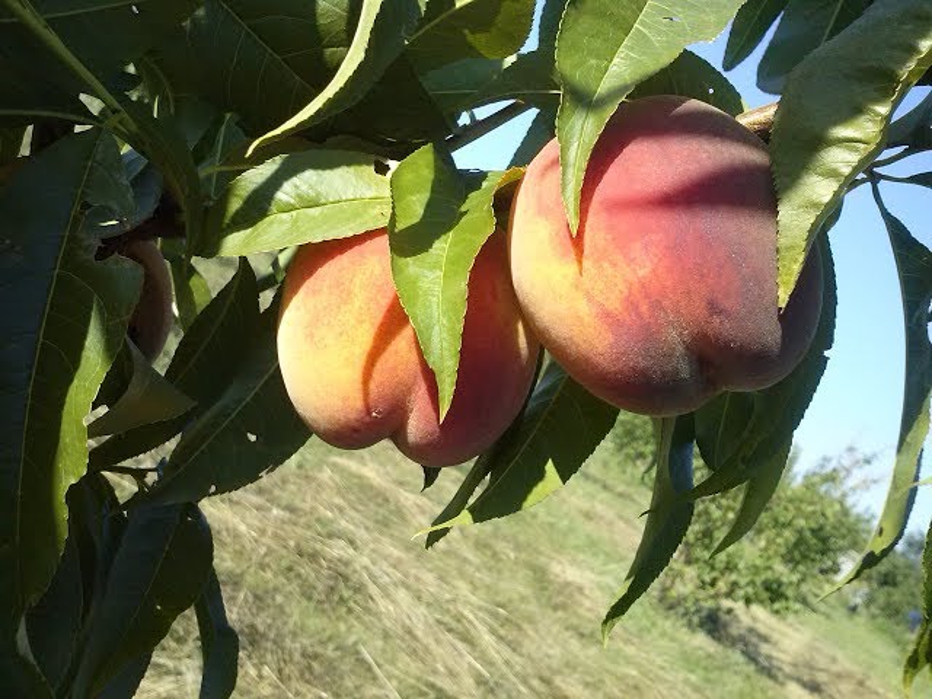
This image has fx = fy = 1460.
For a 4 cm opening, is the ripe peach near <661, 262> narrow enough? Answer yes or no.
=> no
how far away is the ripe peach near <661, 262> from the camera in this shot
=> 36.5 cm
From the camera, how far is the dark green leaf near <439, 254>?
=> 35.9 cm
